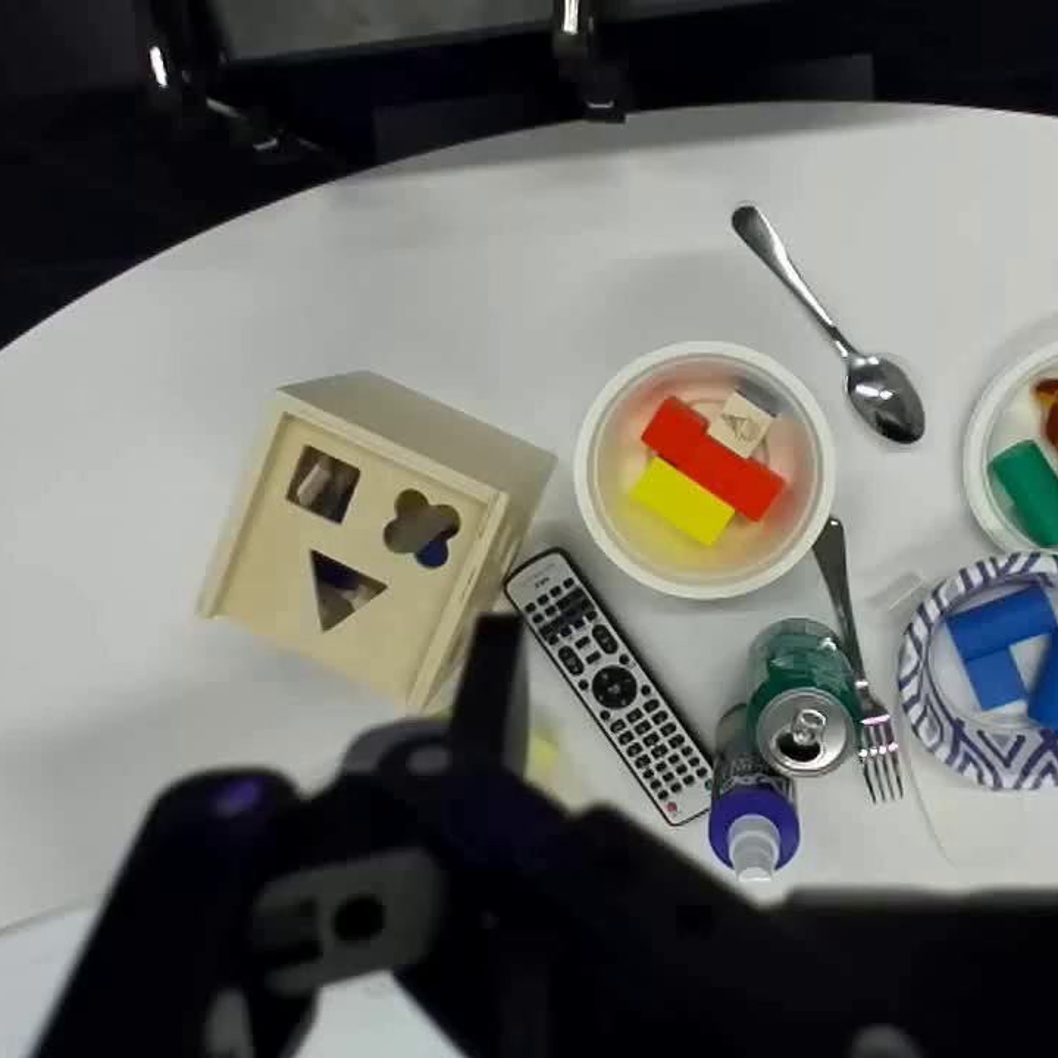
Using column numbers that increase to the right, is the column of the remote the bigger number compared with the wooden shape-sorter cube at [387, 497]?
yes
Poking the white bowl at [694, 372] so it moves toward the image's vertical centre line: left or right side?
right
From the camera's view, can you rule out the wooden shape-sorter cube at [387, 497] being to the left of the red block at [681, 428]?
no
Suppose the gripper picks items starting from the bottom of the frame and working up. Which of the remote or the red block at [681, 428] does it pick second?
the red block
